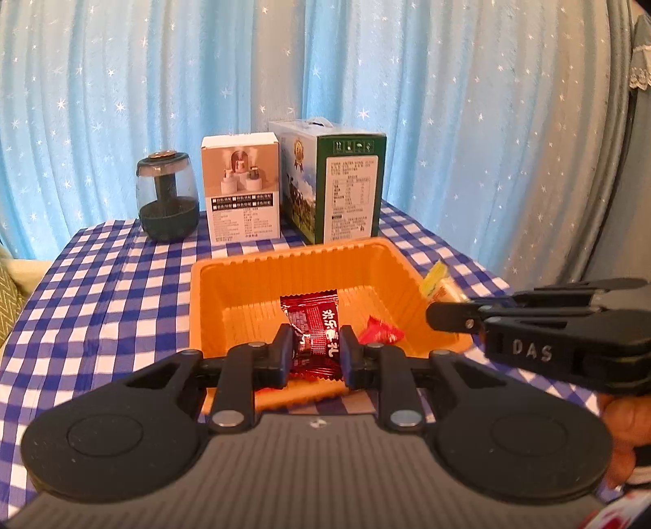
Say whether the spot at (250, 272) sits closer to the lens than the spot at (444, 392) does. (yes/no) no
am i right that the spot at (245, 122) is further from camera than the spot at (455, 382)
(yes/no) yes
How far off is the spot at (250, 272) from the spot at (195, 319)? 114 mm
Find the distance between the spot at (389, 121) and the camera. 720 mm
The spot at (195, 319) or the spot at (187, 244): which one is nearer the camera? the spot at (195, 319)
Could you tell me how far apart the spot at (444, 392) and the spot at (389, 121) really are? 771 mm
how far between the spot at (455, 382) and the spot at (245, 122) 847 mm
